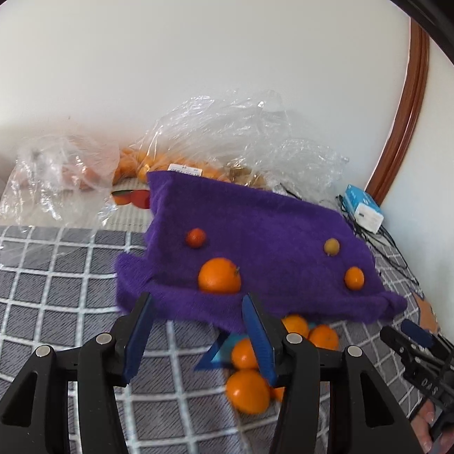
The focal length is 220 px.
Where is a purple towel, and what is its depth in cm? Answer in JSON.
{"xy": [275, 237], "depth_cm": 30.5}
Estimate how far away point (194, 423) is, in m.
0.121
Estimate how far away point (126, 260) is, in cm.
17.2
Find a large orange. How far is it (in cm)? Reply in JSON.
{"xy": [218, 276], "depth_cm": 18.5}
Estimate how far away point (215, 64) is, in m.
0.307
